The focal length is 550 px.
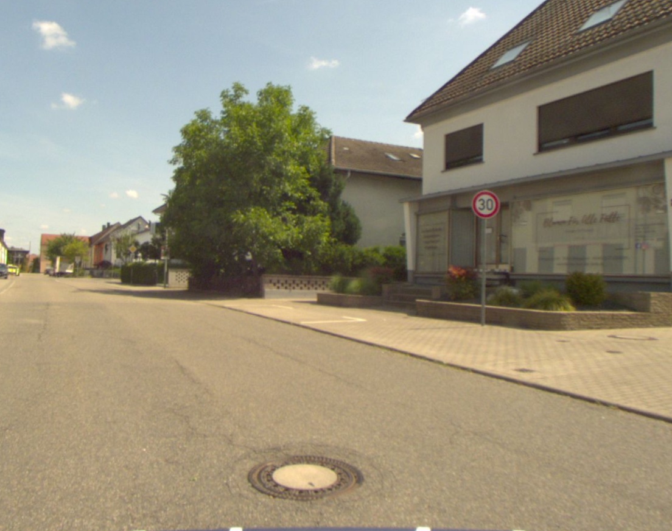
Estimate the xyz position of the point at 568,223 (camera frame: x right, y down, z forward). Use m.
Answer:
(6.23, -1.20, 16.90)

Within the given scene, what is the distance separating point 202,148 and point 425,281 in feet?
36.5

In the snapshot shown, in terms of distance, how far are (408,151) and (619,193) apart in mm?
21021

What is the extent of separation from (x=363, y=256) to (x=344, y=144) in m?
9.63

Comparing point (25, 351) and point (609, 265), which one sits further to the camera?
point (609, 265)

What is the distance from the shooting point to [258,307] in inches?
735

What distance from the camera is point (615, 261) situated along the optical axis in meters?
15.8

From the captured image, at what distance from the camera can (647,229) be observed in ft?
49.5

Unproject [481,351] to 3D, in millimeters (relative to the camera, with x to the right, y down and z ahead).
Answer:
(2368, 1468, 10189)

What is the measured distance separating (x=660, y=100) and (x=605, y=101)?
58.8 inches

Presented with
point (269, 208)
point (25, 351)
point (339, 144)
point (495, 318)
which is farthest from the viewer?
point (339, 144)

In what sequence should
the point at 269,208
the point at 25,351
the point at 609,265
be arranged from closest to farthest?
the point at 25,351
the point at 609,265
the point at 269,208

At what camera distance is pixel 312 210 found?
26.1 m

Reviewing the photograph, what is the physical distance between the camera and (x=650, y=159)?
51.4 feet

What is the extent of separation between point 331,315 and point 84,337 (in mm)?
7572

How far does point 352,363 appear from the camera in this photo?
890cm

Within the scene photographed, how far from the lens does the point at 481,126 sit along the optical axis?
20590 millimetres

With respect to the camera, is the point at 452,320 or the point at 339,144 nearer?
the point at 452,320

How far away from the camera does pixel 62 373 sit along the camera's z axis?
7347 mm

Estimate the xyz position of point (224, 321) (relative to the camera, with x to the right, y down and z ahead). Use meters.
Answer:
(-3.01, 1.47, 14.18)

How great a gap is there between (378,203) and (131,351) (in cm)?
2201

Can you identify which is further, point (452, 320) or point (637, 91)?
point (637, 91)

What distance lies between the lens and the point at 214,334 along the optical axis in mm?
11694
